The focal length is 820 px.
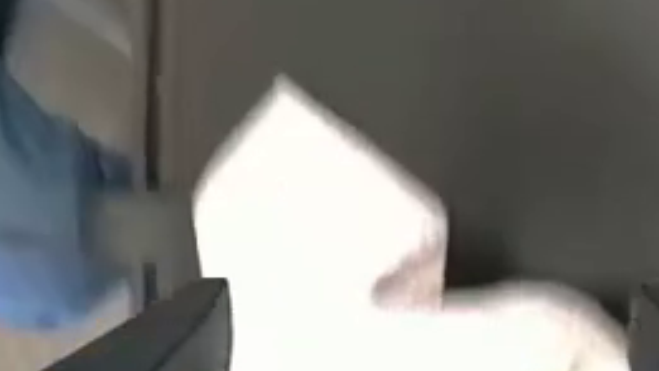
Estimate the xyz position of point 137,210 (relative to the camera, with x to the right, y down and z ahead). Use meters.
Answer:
(-0.070, 0.009, 0.305)

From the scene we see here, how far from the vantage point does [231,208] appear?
281mm

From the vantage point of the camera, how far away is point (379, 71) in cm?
26.4

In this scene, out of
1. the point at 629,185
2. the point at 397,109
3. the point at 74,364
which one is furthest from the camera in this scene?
the point at 397,109

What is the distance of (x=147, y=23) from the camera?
0.29 meters

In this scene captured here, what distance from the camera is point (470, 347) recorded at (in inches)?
9.05

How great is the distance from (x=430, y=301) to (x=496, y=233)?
30 mm

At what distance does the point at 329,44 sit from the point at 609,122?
0.304 ft

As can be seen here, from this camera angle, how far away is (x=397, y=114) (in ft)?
0.86

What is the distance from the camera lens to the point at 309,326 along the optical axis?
0.847 feet

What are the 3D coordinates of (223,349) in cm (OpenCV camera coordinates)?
(-1.3, 2.0, 10.0)

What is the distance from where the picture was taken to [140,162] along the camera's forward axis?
0.989ft

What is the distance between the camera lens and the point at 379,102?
0.871 ft

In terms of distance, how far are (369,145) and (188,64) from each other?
2.86 inches

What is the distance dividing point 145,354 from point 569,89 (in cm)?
19.0

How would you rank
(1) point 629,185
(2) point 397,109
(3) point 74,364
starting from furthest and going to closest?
(2) point 397,109 → (1) point 629,185 → (3) point 74,364

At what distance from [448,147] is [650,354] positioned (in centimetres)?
16.6

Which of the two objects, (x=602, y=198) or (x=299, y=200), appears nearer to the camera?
(x=602, y=198)

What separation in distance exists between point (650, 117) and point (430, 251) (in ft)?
0.25

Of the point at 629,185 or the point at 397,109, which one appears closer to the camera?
the point at 629,185

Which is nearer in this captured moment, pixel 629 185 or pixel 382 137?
pixel 629 185

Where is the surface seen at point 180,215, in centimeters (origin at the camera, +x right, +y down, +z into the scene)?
(-5.3, 1.1, 29.9)

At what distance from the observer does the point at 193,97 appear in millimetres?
291
